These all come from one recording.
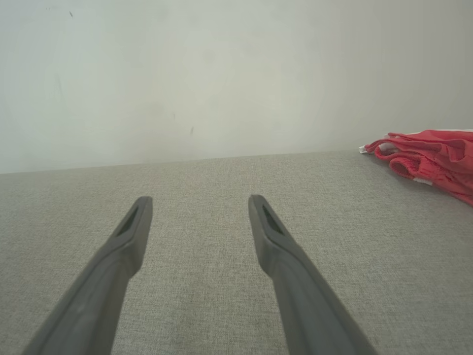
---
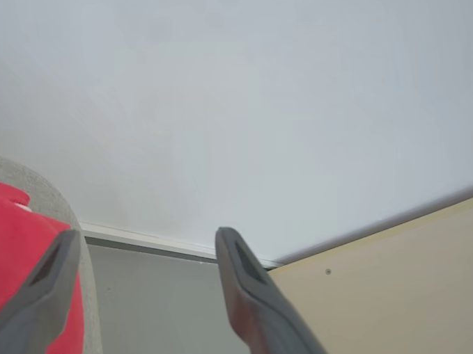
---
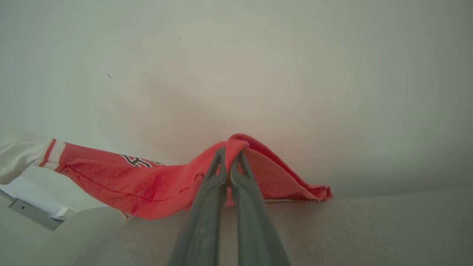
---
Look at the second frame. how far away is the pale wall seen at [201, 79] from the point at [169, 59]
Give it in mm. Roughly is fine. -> Around 40 mm.
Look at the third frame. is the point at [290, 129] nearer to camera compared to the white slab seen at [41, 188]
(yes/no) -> Yes.
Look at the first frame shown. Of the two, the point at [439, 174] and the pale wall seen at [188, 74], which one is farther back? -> The pale wall seen at [188, 74].
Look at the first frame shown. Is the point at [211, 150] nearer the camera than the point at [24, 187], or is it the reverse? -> The point at [24, 187].
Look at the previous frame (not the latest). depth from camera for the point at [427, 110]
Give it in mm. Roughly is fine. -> Around 487 mm.
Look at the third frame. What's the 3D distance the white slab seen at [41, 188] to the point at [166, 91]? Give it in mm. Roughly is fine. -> Around 916 mm.
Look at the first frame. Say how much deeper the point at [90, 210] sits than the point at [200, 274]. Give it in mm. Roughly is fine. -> Around 82 mm.
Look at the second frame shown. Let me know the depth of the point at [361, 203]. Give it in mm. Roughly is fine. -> Around 668 mm.
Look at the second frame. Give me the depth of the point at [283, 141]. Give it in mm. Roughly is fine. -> Around 454 mm.
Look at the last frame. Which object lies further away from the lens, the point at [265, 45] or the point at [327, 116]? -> The point at [327, 116].
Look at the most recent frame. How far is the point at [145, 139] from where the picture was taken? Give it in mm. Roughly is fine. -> Around 399 mm.
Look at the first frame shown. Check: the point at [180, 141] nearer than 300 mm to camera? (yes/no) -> No.
